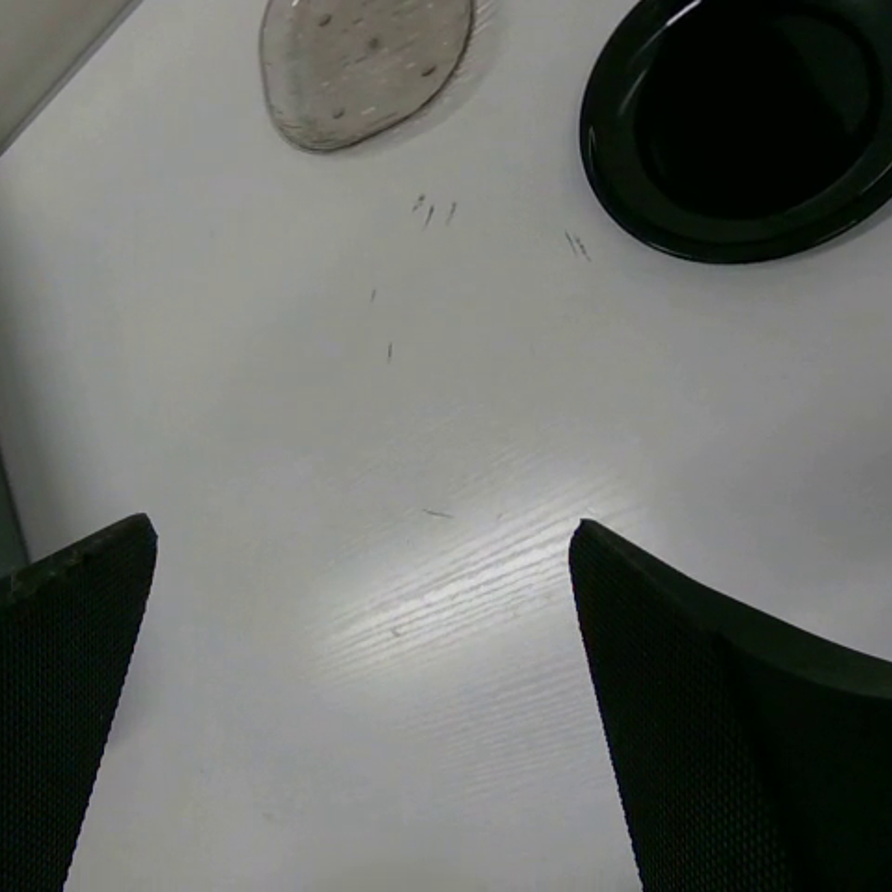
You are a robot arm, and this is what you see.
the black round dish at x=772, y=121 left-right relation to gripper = right
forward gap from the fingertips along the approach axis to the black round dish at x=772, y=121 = 24 cm
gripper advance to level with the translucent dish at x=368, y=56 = 38 cm
